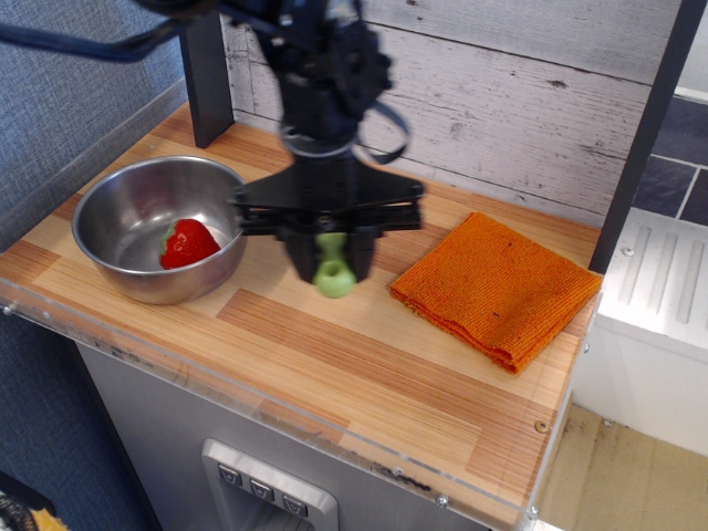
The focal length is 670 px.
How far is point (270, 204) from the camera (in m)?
0.35
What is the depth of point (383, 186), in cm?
35.8
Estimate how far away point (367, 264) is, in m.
0.39
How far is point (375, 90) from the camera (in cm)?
31.0
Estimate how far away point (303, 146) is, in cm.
31.4
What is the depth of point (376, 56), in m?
0.30
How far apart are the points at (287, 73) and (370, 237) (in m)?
0.11
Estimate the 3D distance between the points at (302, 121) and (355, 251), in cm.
9.1
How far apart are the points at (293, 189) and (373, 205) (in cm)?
4.4
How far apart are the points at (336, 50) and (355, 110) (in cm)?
3.8
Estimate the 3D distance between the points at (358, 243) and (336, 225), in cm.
1.6
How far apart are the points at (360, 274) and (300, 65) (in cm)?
13.9
